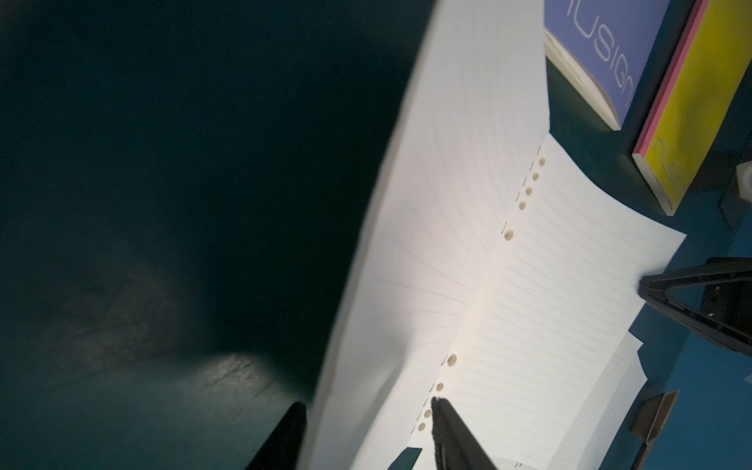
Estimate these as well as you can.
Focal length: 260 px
For a straight-on approach to the yellow notebook, shift the end effector 28cm to the right and 6cm up.
The along-axis distance from the fingertips to the yellow notebook works out to 19cm.
In camera coordinates, the page @ [536, 345] has a depth of 20cm.
Measured sideways from the fingers, the position of the page @ [536, 345] is 13cm to the right.
